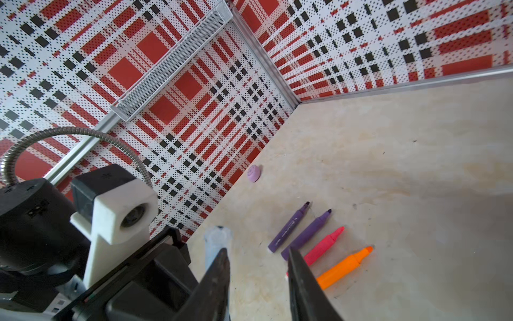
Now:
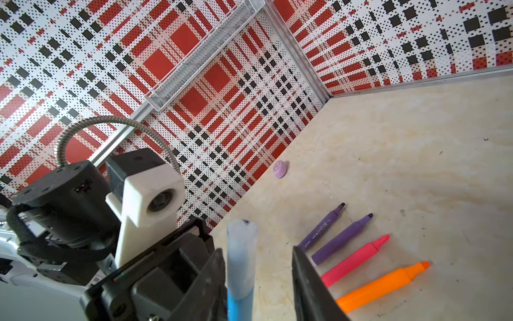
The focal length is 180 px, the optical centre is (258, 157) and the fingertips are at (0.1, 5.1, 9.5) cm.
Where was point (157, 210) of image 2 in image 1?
[130, 225]
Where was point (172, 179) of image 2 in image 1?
[145, 194]
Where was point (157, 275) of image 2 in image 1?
[133, 289]
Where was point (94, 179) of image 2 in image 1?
[51, 199]
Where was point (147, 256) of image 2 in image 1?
[119, 271]
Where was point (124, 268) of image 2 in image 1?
[96, 287]
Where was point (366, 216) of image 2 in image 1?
[326, 212]
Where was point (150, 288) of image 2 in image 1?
[126, 303]
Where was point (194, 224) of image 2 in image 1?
[167, 234]
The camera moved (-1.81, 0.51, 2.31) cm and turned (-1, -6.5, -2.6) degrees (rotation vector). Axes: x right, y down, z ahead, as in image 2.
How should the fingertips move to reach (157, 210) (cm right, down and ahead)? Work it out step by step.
In image 1: (130, 225)
Lens distortion: small
Without the rotation = (130, 225) rotated by (1, 6.5, 2.6) degrees = (157, 212)
Disparity in y = 212 - 210 = 2 px, too small to triangulate
Estimated depth ≈ 12.6 cm
Right of the camera ≈ -7.1 cm
Down from the camera ≈ 3.4 cm
Offset = (right, down, depth) - fingertips = (-7.1, 3.4, 12.6) - (0.1, 5.1, 9.5) = (-7.2, -1.7, 3.1) cm
Between the fingers? no
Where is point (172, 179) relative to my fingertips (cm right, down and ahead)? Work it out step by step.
In image 1: (145, 194)
Lens distortion: small
Without the rotation = (145, 194) rotated by (1, 6.5, 2.6) degrees = (171, 184)
Disparity in y = 184 - 179 = 5 px, too small to triangulate
Estimated depth ≈ 12.5 cm
Right of the camera = (x - centre x) × depth / focal length = (172 - 258) × 12.5 / 180 = -6.0 cm
Down from the camera = (y - centre y) × depth / focal length = (179 - 157) × 12.5 / 180 = 1.5 cm
Offset = (right, down, depth) - fingertips = (-6.0, 1.5, 12.5) - (0.1, 5.1, 9.5) = (-6.1, -3.6, 3.0) cm
Between the fingers? no
